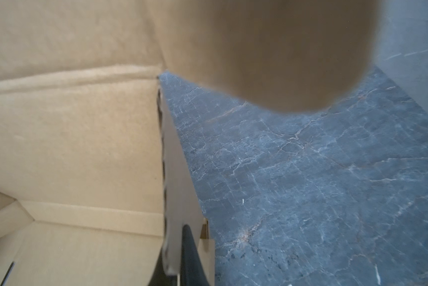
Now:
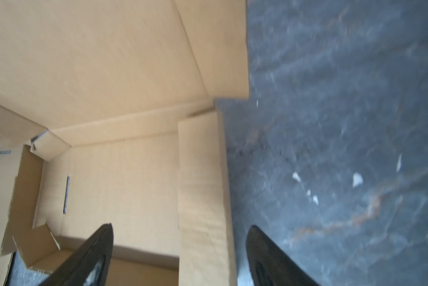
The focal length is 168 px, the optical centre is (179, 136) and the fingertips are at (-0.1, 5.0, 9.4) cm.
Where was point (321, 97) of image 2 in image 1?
[297, 201]
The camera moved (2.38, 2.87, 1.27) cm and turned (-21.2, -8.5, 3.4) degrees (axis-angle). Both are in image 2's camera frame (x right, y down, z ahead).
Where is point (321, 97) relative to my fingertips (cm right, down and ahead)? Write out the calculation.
Same point in image 1: (297, 201)
Lens distortion: small, but non-square pixels can throw off triangulation
Depth ≈ 18.0 cm
Right of the camera ≈ 15.2 cm
Down from the camera ≈ -4.0 cm
Offset = (right, down, depth) − fingertips = (15.2, -4.0, 18.0) − (-0.1, 5.0, 9.4) = (15.3, -9.0, 8.6) cm
Between the fingers? no
